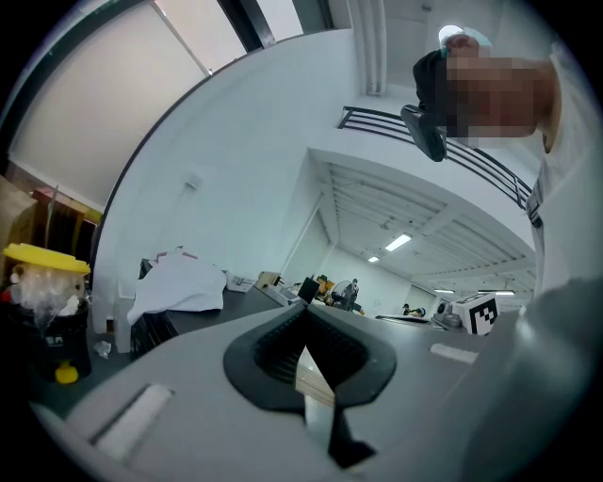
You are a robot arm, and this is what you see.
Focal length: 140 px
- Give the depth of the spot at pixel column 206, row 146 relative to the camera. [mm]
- 691 mm
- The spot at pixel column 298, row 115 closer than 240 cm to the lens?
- Yes
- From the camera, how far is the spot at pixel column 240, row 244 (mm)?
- 1340 mm
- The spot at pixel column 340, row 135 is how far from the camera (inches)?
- 59.9 in
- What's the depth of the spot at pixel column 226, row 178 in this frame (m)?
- 0.923 m
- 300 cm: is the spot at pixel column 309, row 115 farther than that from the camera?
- No
